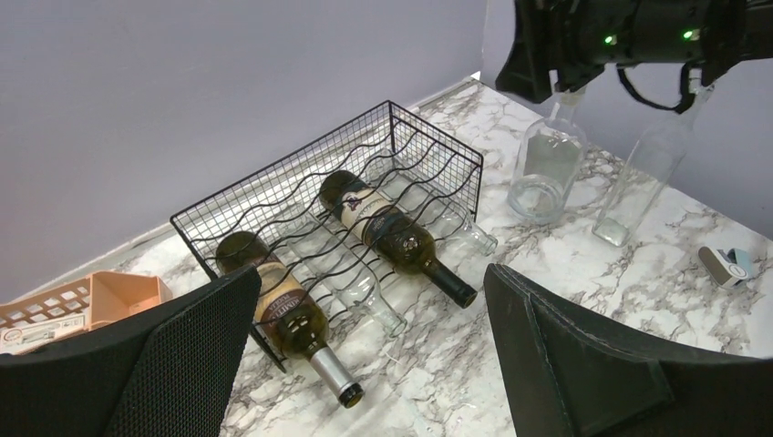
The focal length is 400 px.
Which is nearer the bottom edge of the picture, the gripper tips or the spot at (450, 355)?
The spot at (450, 355) is nearer the bottom of the picture than the gripper tips.

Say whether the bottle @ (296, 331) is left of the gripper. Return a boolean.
True

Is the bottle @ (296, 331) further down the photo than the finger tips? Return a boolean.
True.

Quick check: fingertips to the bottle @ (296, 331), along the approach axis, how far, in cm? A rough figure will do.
The bottle @ (296, 331): 12 centimetres.

